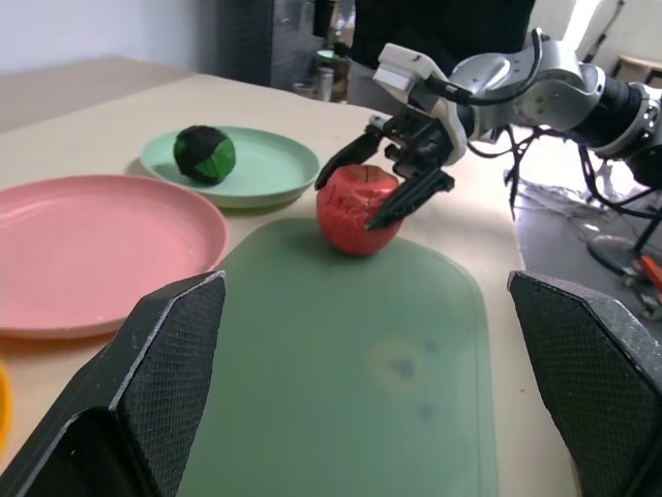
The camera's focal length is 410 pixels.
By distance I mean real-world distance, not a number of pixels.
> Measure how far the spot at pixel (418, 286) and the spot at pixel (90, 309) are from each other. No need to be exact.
roughly 24cm
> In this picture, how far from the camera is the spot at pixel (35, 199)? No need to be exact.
It's 33cm away.
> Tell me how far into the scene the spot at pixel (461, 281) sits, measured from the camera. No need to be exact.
The camera is 35cm from the spot at pixel (461, 281).
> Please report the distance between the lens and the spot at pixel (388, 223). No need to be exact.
Somewhere near 31cm.
